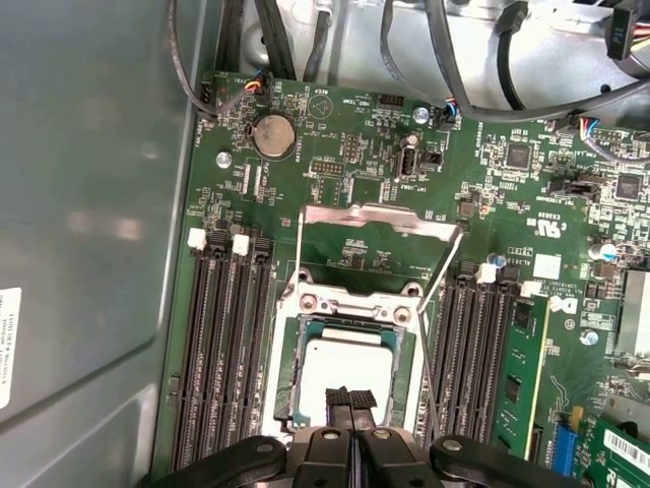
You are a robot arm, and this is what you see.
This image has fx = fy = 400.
### What depth would a depth sensor at the camera report for the spot at column 447, row 49?
It's about 5.8 inches away.

### Measure the straight-line distance from the metal cover located at column 376, row 218 to the cpu located at column 345, row 360.
It's about 2.8 inches.

### Distance of the spot at column 605, row 214 from the lens?
It's 8.0 inches away.

### closer one? the metal cover located at column 376, row 218 / the spot at column 30, row 254
The spot at column 30, row 254 sits closer.

### What distance separates the spot at column 605, row 214 from the spot at column 328, row 138?
Approximately 5.8 inches.

### For this photo, is the cpu located at column 345, row 360 or the spot at column 413, row 451 closer to the camera?
I'd say the spot at column 413, row 451.

### Would you say the spot at column 328, row 138 lies more than 20 inches from where the camera is? Reply YES or NO.
NO

### The spot at column 550, row 86 is how far from the spot at column 413, row 451?
Approximately 8.1 inches.

